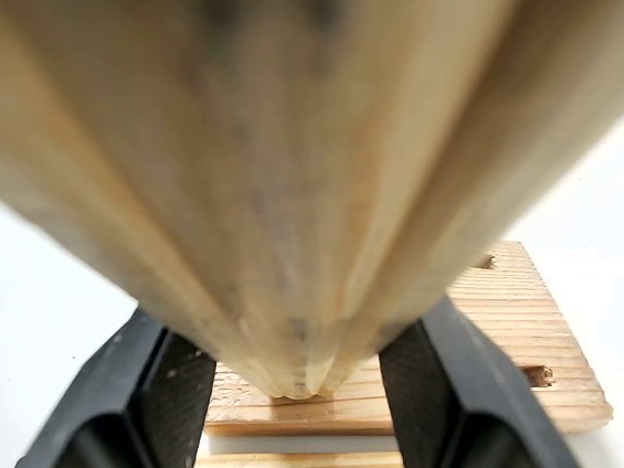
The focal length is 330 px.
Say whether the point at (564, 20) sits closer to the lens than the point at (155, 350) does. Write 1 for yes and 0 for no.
1
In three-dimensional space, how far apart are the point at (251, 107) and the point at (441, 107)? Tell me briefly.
2.3cm
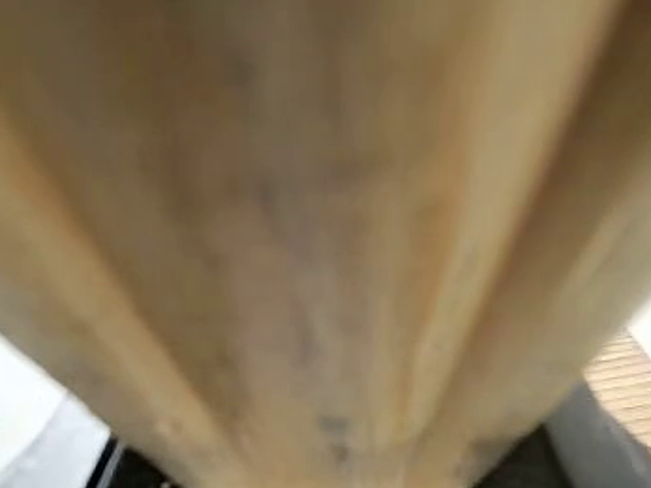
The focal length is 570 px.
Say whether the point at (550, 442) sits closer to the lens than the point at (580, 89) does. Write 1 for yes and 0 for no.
0
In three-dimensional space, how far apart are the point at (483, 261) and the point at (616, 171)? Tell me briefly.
1.3cm
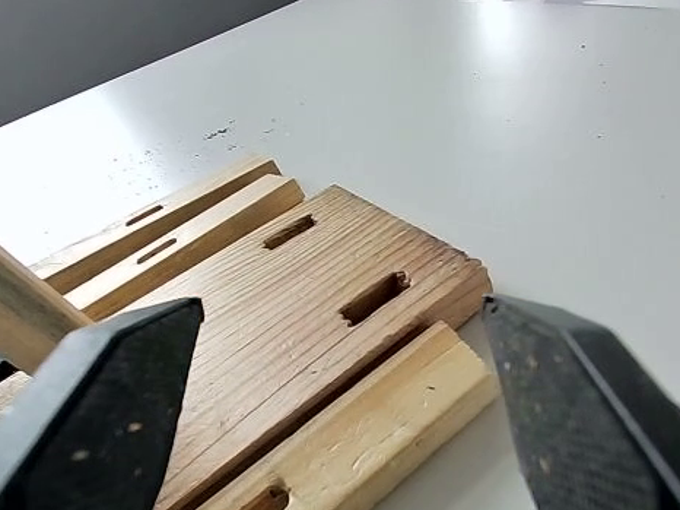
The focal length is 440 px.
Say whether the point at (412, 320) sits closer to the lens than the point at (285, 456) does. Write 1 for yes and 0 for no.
0
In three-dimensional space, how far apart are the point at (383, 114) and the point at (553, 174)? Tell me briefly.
18.4cm
